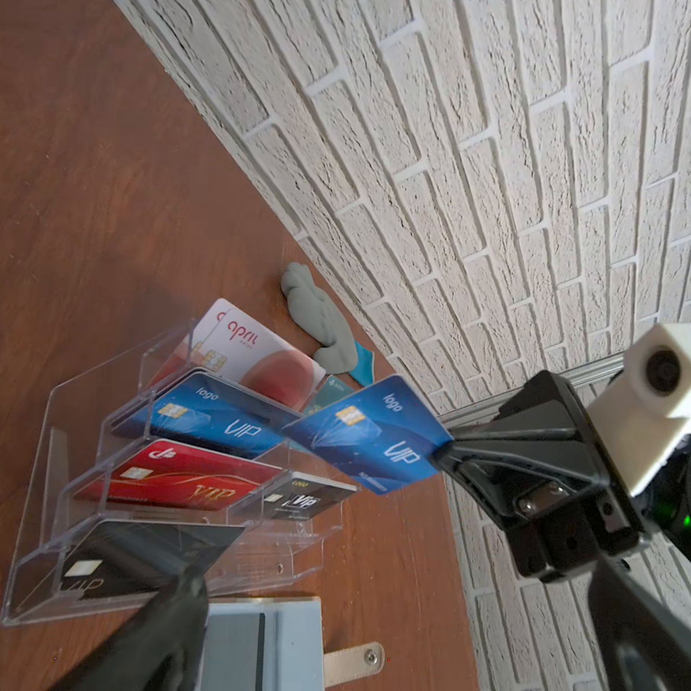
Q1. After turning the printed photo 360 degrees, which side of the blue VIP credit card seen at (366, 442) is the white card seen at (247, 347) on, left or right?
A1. left

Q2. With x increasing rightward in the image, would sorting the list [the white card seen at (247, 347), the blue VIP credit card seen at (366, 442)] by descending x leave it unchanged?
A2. no

